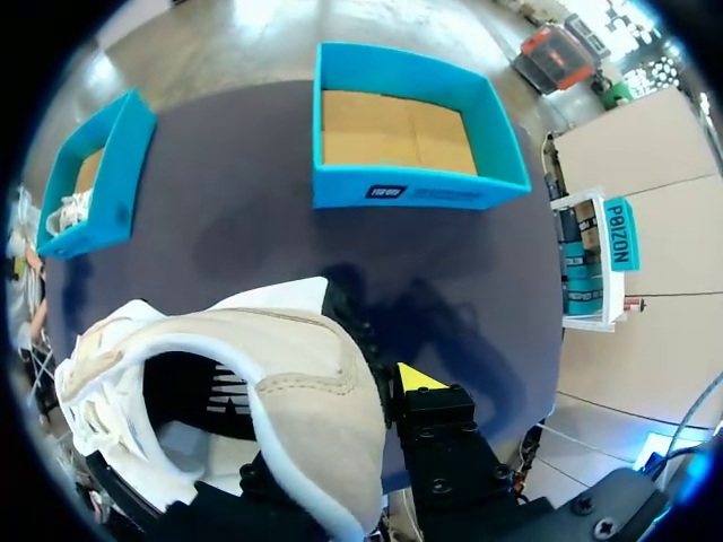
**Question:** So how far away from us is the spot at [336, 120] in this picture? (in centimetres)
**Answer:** 39.2 cm

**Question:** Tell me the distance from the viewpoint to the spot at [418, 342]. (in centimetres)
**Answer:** 42.5 cm

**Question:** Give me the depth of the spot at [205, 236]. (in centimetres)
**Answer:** 32.9 cm

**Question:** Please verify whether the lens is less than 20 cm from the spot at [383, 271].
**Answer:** no

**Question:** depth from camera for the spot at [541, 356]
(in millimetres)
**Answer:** 530 mm

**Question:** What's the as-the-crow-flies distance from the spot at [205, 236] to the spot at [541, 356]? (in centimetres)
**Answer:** 84.3 cm

